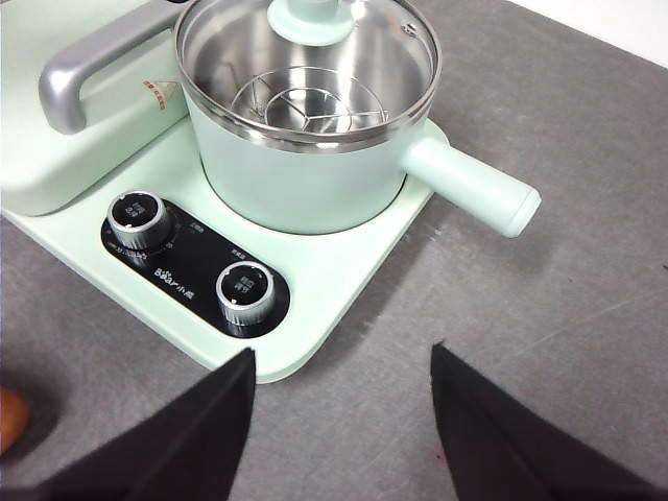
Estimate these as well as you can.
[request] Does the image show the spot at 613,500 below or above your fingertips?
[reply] below
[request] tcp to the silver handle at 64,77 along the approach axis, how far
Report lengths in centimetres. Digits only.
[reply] 19.2
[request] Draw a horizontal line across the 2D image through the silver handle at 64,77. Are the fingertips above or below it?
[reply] below
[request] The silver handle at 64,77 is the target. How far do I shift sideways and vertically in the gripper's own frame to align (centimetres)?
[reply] left by 16.4, up by 6.6
